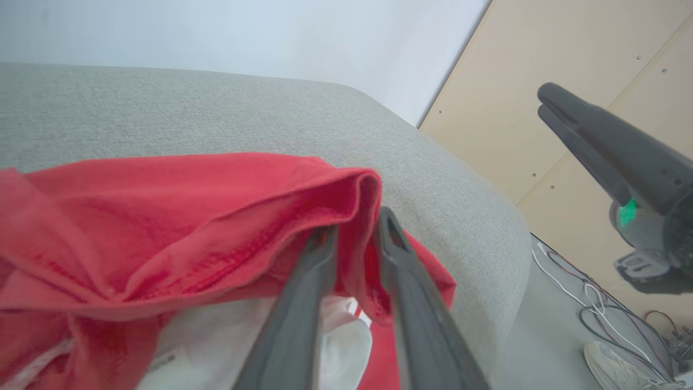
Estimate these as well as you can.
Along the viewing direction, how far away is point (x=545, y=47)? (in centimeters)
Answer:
88.6 centimeters
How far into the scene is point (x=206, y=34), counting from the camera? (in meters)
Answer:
0.475 meters
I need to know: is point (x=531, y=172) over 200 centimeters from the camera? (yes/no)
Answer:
No
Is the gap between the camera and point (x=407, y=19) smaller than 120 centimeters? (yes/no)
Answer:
Yes
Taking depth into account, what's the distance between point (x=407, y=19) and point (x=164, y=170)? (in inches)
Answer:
35.6 inches
